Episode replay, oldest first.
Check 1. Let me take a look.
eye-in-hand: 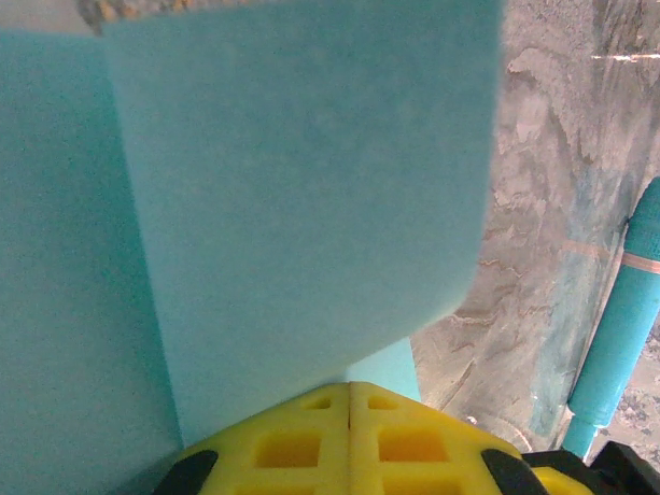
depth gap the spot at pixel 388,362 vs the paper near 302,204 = 34 mm
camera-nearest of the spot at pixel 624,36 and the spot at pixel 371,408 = the spot at pixel 371,408
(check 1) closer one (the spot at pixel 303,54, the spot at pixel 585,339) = the spot at pixel 303,54
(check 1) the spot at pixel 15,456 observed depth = 49 mm
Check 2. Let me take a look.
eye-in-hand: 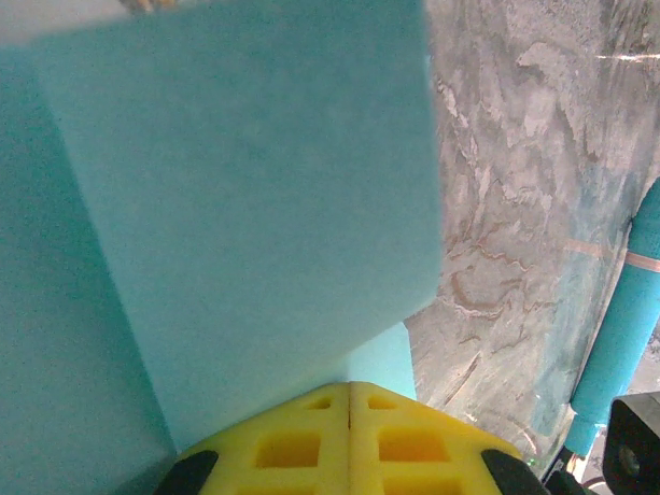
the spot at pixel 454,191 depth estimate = 105 mm
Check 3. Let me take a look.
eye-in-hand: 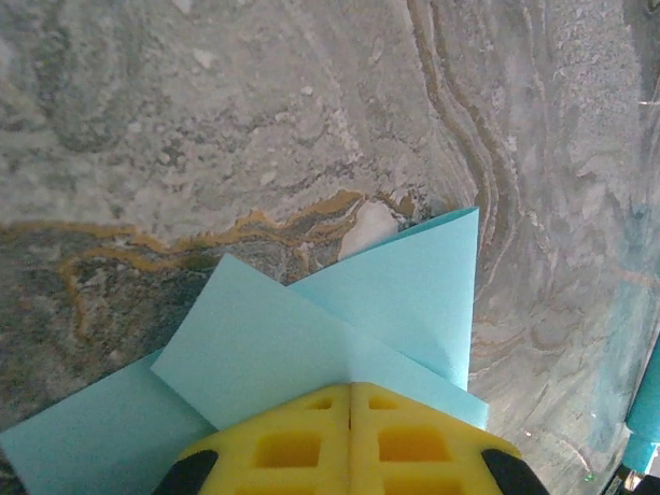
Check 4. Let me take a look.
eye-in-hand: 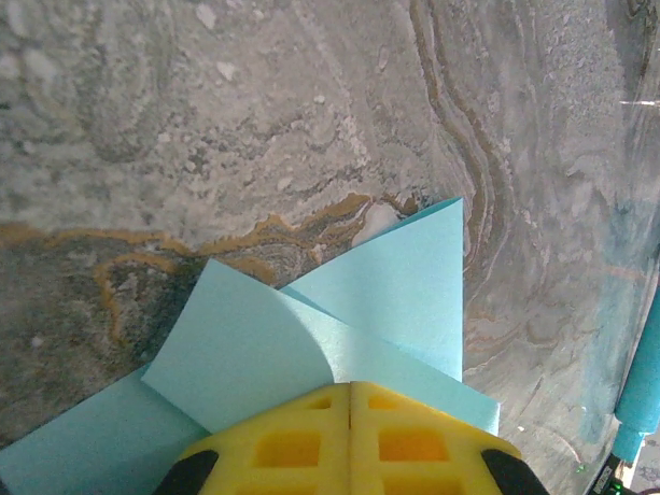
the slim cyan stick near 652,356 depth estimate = 358 mm
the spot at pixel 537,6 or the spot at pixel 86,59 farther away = the spot at pixel 537,6
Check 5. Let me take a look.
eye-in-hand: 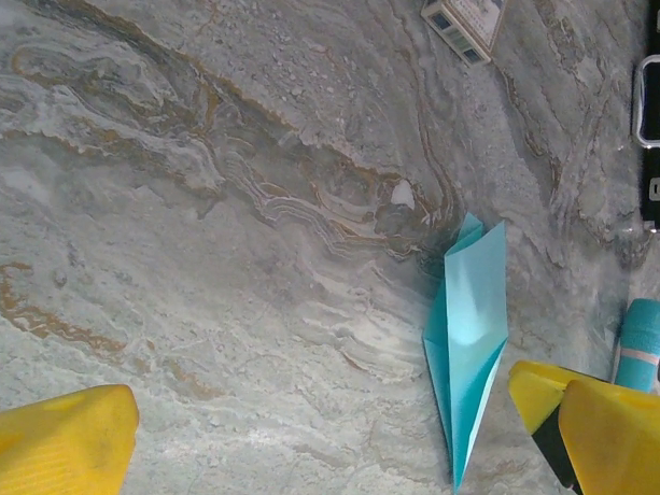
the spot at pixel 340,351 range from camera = 256 mm
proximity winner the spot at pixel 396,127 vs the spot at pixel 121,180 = the spot at pixel 121,180
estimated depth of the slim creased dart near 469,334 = 296 mm
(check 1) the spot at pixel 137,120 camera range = 47 mm
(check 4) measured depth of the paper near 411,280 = 99 mm
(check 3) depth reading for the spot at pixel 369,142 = 80 mm
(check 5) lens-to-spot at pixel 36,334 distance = 169 mm
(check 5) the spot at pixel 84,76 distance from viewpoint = 174 mm
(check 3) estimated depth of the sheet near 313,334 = 77 mm
